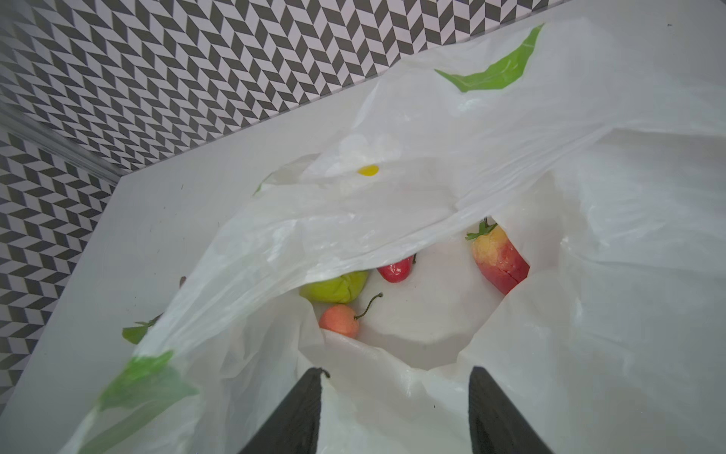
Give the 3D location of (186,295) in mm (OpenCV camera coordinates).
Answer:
(-73, 24, 99)

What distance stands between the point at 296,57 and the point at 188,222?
32.8 cm

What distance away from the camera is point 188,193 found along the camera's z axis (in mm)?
479

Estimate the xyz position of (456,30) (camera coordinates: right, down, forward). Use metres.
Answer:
(0.139, -0.312, 0.427)

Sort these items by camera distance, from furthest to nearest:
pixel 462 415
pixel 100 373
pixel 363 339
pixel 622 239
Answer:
pixel 100 373, pixel 363 339, pixel 462 415, pixel 622 239

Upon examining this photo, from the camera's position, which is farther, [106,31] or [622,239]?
[106,31]

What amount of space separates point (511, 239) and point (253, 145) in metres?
0.449

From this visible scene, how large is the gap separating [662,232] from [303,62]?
19.62 inches

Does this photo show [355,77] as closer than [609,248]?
No

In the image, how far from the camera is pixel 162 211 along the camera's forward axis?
49.0 centimetres

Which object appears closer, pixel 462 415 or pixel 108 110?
pixel 462 415

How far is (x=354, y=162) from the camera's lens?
0.158 metres

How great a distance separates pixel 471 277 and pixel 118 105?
0.663 m

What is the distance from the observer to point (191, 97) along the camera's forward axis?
1.552 ft

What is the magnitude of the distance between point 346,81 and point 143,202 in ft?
1.572

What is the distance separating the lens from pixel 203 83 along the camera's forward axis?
45.5cm

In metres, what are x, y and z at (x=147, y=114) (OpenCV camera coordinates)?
(-0.438, -0.207, 0.491)

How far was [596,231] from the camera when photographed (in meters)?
0.123

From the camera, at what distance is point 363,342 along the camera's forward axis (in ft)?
0.851

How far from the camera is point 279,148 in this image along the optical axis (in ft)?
1.437

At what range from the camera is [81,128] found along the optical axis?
502 millimetres

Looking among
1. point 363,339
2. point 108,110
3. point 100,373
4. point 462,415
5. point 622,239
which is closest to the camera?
point 622,239

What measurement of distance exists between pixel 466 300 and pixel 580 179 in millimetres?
148
